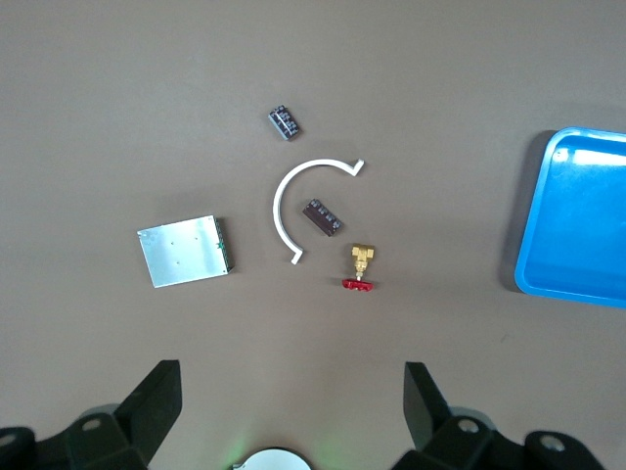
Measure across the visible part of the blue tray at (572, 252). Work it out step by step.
Physical size ≈ 26.3 cm
Opposite edges: (569, 299), (593, 129)
Size in the image = √((593 − 569)² + (299 − 129)²) = 172 px
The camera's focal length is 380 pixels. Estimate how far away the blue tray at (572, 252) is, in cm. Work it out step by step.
Depth = focal length × physical size / size in the image = 380 × 26.3 / 172 = 58.1 cm
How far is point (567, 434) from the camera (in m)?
0.68
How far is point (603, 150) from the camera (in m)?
0.58
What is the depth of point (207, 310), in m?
0.67
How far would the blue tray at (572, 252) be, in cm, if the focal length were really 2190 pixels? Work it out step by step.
Depth = focal length × physical size / size in the image = 2190 × 26.3 / 172 = 334.9 cm
